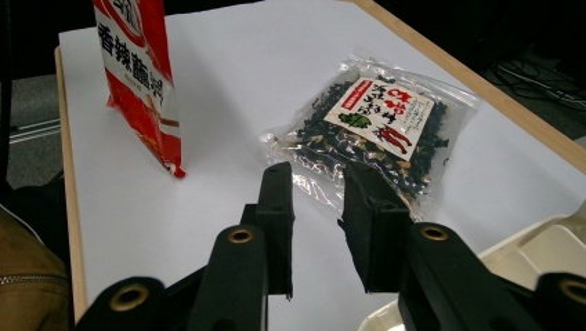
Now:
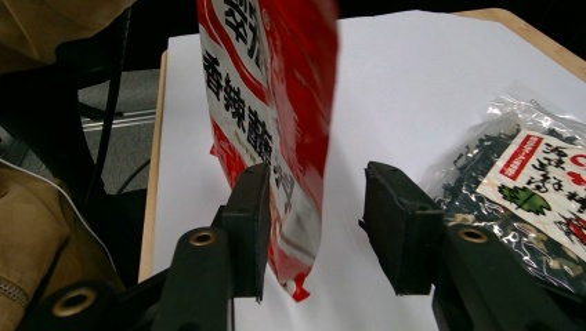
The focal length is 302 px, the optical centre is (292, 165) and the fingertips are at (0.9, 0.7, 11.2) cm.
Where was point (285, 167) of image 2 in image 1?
[157, 76]
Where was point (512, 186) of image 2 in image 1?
[348, 113]
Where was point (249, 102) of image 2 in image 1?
[131, 49]
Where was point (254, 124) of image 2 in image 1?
[136, 63]
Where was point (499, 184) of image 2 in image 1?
[339, 113]
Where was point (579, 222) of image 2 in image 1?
[388, 129]
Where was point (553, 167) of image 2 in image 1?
[376, 99]
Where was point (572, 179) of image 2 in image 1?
[387, 105]
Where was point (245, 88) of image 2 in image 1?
[128, 41]
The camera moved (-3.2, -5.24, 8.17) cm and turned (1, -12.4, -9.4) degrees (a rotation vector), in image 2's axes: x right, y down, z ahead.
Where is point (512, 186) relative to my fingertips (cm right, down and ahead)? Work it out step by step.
In image 1: (348, 113)
Lens distortion: small
With the camera's turn undone = (348, 113) rotated by (-1, 12.4, 9.4) degrees = (427, 131)
Parallax in x = 427 − 512 = -85 px
Pixels from centre = 427 − 292 = 135 px
Depth = (focal length × move right − pixels from centre × move ahead) ÷ parallax = (302 × (-3.2) − 135 × 8.17) ÷ (-85) = (-966.4 − 1102.95) ÷ (-85) = -2069.35 ÷ (-85) = 24.3 cm
Right of the camera ≈ 17.9 cm
Down from the camera ≈ 1.8 cm
Offset = (right, down, depth) − fingertips = (17.9, 1.8, 24.3) − (0.9, 0.7, 11.2) = (17.0, 1.1, 13.1) cm
Would the fingertips close on that exact spot? no
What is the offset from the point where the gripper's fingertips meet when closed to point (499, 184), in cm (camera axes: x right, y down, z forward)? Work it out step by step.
In image 1: (339, 113)
Lens distortion: small
With the camera's turn undone = (339, 113) rotated by (-1, 12.4, 9.4) degrees = (417, 130)
Parallax in x = 417 − 499 = -82 px
Pixels from centre = 417 − 292 = 125 px
Depth = (focal length × move right − pixels from centre × move ahead) ÷ parallax = (302 × (-3.2) − 125 × 8.17) ÷ (-82) = (-966.4 − 1021.25) ÷ (-82) = -1987.65 ÷ (-82) = 24.2 cm
Right of the camera ≈ 16.8 cm
Down from the camera ≈ 1.5 cm
Offset = (right, down, depth) − fingertips = (16.8, 1.5, 24.2) − (0.9, 0.7, 11.2) = (15.9, 0.8, 13.0) cm
Would the fingertips close on that exact spot? no
